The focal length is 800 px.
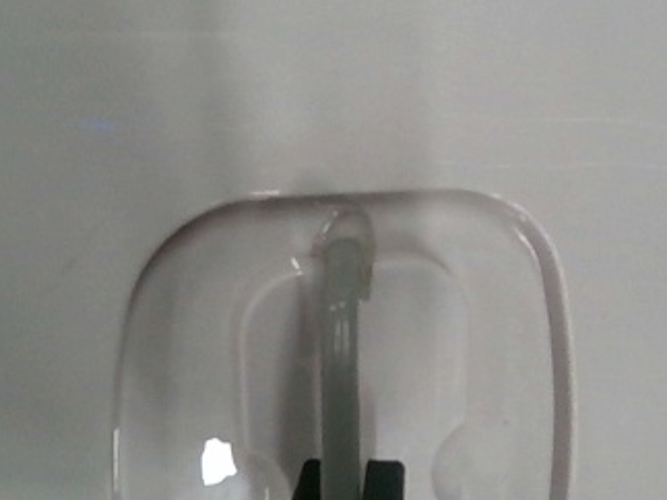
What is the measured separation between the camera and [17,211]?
159mm

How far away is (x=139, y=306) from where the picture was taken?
0.545 ft

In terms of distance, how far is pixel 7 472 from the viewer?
0.560 ft

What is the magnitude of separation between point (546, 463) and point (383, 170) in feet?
0.260

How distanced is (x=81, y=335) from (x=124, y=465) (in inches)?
1.15

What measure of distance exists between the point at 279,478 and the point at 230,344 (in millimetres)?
31

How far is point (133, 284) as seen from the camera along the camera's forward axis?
0.165 metres

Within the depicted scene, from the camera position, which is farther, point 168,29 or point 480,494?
point 480,494

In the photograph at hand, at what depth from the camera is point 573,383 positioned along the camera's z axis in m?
0.184

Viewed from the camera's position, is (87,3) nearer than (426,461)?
Yes

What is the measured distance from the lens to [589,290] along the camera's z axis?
0.183 meters

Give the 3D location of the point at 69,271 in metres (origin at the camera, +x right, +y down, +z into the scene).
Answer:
(-0.052, 0.004, 0.162)

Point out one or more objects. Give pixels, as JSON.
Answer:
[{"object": "clear handle", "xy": [341, 310]}]

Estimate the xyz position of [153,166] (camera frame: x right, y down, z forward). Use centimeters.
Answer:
(-3.5, -1.6, 16.0)

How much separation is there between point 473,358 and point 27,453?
0.097 meters

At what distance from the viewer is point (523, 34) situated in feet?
0.544

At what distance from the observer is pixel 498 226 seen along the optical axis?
0.177 m
